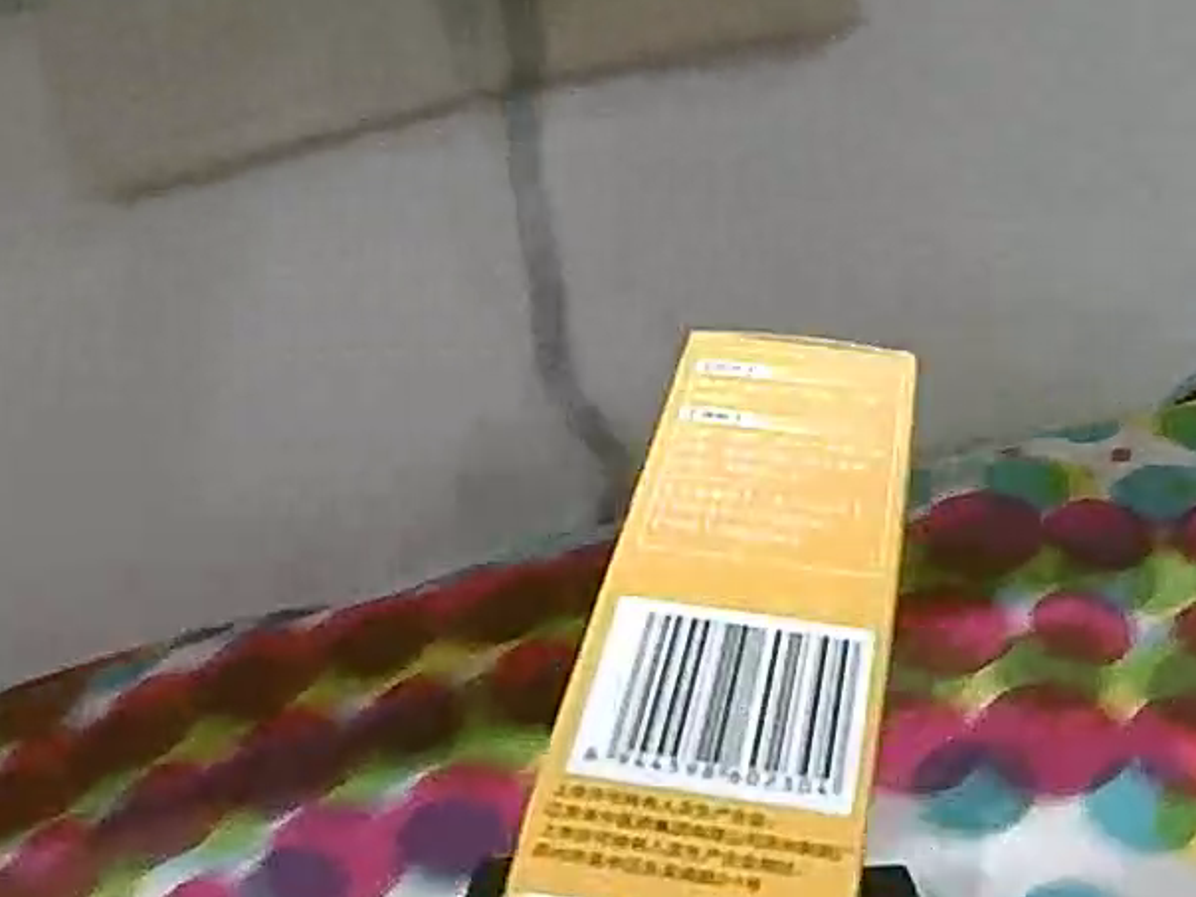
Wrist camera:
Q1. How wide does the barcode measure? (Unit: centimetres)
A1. 2.6 centimeters

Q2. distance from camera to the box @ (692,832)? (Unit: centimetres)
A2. 10.3 centimeters

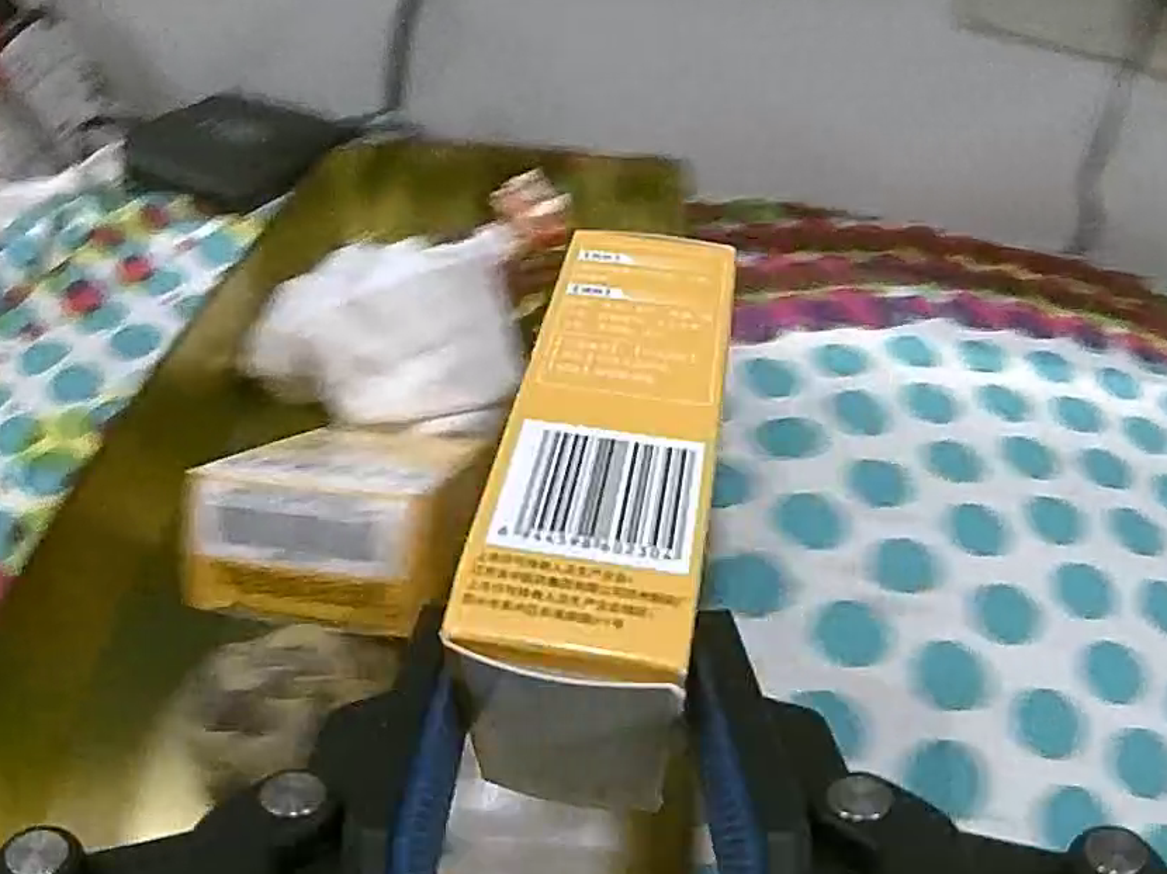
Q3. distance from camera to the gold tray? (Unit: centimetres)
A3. 17.7 centimeters

